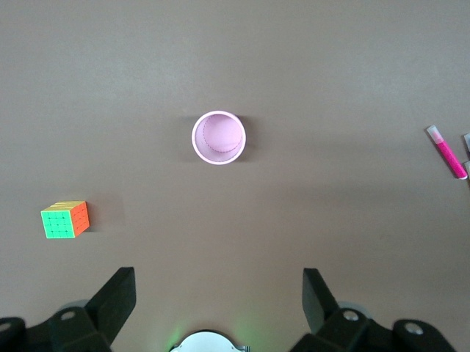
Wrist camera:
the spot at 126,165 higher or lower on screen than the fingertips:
higher
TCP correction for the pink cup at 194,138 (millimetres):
left 62, up 103
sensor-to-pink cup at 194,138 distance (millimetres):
478
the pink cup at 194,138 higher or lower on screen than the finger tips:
higher
